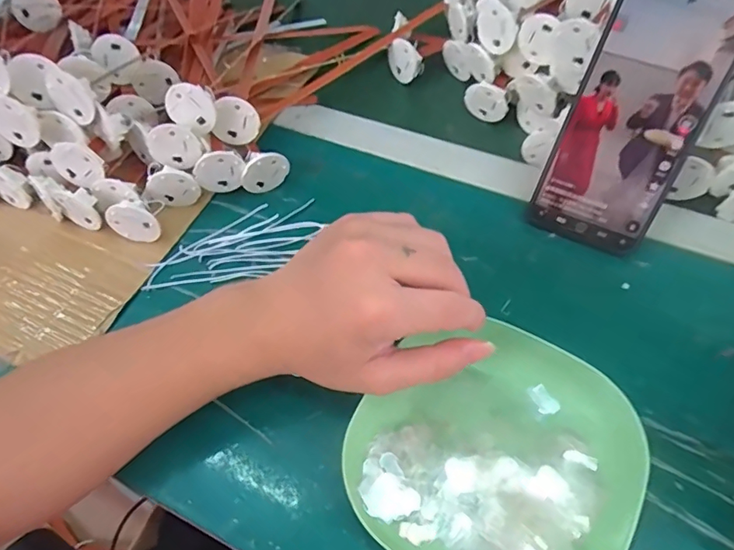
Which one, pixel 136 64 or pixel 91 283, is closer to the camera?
pixel 91 283

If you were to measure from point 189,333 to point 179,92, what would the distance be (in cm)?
19.0

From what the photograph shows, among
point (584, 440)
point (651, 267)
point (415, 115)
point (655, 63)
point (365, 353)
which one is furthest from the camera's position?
point (415, 115)

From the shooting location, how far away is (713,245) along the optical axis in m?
0.375

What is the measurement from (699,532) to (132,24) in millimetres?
580

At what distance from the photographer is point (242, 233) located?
37.7cm

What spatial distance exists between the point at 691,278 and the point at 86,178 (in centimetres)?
43.3

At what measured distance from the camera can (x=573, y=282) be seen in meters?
0.358

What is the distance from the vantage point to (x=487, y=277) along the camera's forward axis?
356 millimetres

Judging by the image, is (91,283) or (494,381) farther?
(91,283)

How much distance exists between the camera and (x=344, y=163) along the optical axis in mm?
407

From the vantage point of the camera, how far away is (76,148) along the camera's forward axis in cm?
33.5

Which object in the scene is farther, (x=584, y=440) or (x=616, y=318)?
(x=616, y=318)

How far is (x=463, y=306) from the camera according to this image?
0.250m

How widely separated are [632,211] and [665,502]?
0.180 m

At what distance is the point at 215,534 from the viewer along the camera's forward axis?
0.888ft

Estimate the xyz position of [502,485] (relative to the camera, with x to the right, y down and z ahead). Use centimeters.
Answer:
(7.2, 11.3, 27.6)

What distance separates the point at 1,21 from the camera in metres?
0.383

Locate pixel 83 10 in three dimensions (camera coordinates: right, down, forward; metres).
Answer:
(-0.269, -0.251, 0.463)

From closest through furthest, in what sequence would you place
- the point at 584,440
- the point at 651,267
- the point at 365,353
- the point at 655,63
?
the point at 365,353
the point at 584,440
the point at 655,63
the point at 651,267

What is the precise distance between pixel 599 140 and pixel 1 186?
43.1 centimetres

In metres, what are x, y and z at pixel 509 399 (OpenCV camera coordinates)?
(0.085, 0.075, 0.307)

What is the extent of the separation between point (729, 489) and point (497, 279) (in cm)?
17.0
